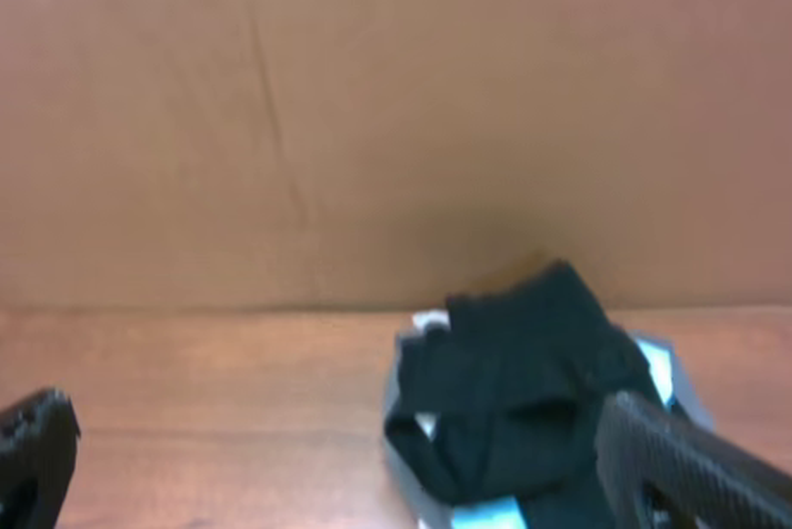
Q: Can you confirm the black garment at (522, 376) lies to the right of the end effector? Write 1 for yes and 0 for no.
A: 1
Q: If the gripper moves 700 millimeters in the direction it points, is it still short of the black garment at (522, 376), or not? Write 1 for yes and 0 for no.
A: 0
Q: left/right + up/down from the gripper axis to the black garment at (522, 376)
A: right by 146 millimeters; down by 228 millimeters
